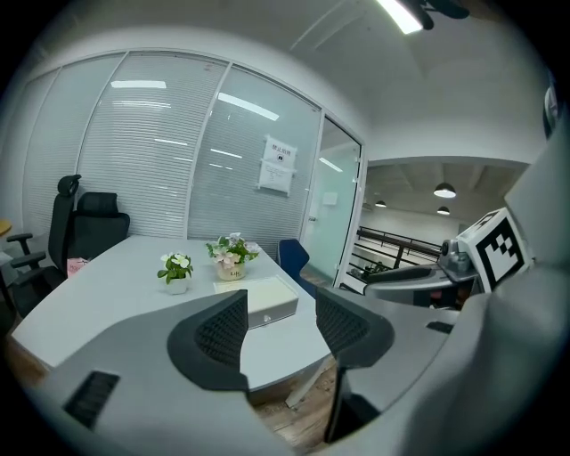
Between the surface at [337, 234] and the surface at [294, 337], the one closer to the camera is the surface at [294, 337].
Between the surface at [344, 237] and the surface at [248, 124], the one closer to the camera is the surface at [248, 124].
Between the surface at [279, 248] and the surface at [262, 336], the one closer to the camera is the surface at [262, 336].
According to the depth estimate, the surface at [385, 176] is two thousand three hundred eighty-seven millimetres from the camera.
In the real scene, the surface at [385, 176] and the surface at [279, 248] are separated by two thousand eight hundred thirty-one millimetres, point to point.
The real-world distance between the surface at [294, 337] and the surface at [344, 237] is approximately one thousand eight hundred ninety-four millimetres.
